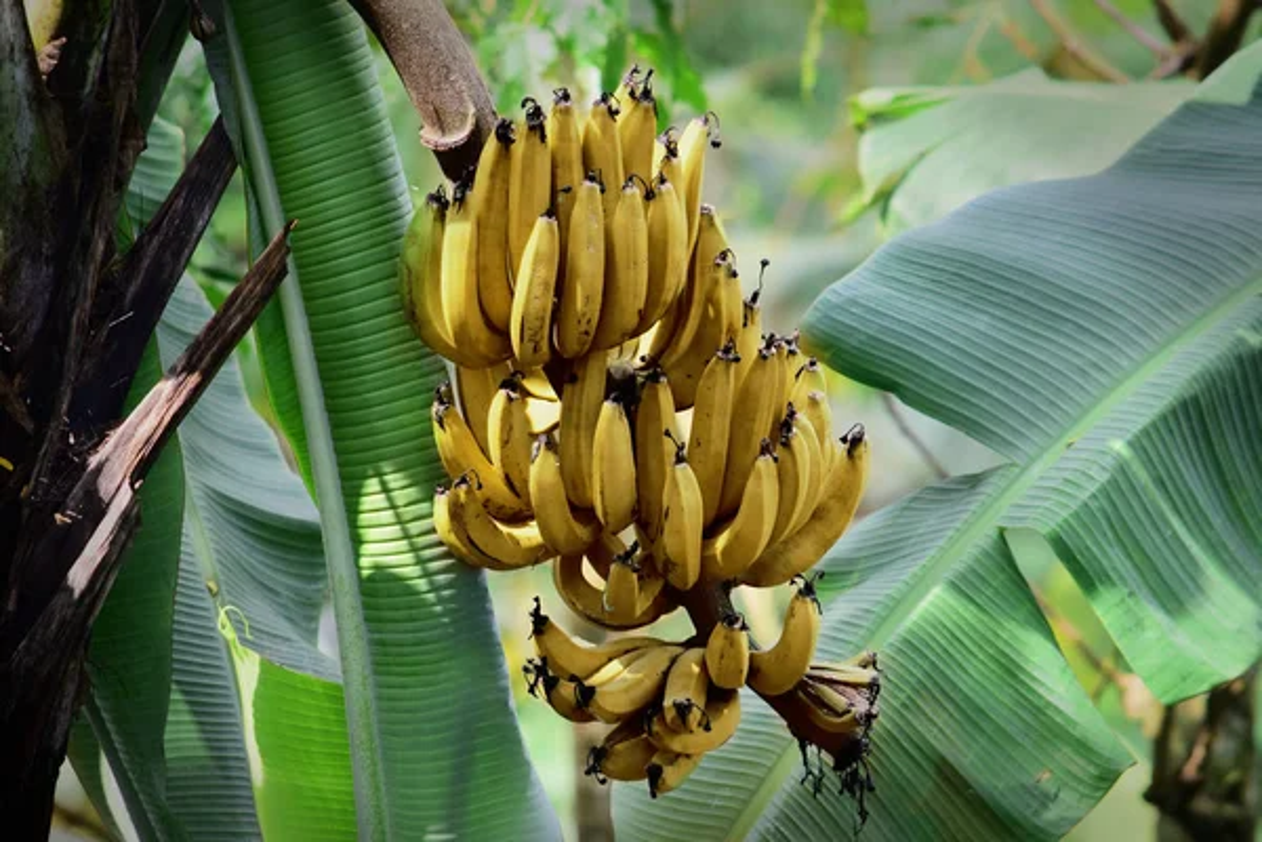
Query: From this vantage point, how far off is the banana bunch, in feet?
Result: 5.3
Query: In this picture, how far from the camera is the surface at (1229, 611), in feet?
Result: 6.0
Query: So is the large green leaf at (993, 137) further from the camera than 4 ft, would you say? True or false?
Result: true
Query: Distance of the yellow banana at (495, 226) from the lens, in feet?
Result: 5.4
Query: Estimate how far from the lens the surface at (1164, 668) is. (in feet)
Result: 5.9
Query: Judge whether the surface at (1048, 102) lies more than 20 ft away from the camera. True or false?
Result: false
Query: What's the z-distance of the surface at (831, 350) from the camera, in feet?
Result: 6.4
